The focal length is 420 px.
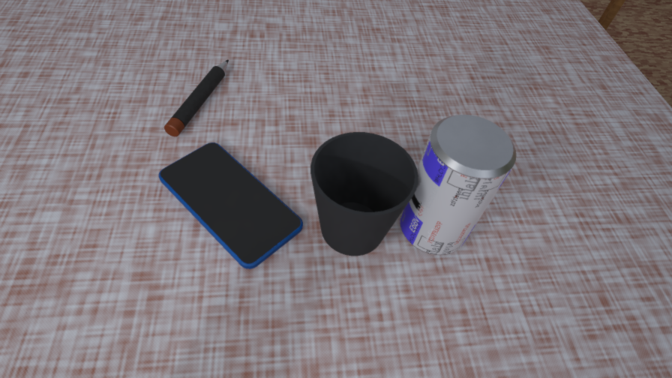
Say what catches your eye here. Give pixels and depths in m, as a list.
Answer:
- phone (231, 204): 0.398 m
- cup (361, 187): 0.401 m
- marker (196, 100): 0.472 m
- can (456, 182): 0.308 m

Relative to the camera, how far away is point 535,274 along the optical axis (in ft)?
1.276

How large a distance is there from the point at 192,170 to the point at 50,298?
16.0 cm

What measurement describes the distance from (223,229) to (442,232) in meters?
0.195

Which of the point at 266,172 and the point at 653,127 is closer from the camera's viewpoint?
the point at 266,172

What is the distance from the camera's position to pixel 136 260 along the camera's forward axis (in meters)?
0.364

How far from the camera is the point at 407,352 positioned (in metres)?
0.335

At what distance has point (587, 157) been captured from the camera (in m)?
0.490

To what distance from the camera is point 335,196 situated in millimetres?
403

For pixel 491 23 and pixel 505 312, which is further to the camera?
pixel 491 23

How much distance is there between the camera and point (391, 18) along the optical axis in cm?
64.2

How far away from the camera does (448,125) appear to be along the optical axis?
12.71 inches

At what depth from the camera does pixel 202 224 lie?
0.388 metres

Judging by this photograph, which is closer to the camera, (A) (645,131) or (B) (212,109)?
(B) (212,109)

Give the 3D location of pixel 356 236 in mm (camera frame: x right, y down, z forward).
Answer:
(17, 39, 344)

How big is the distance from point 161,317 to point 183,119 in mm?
216

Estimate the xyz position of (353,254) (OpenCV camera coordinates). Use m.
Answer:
(0.016, 0.060, 0.381)

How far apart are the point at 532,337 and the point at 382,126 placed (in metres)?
0.269
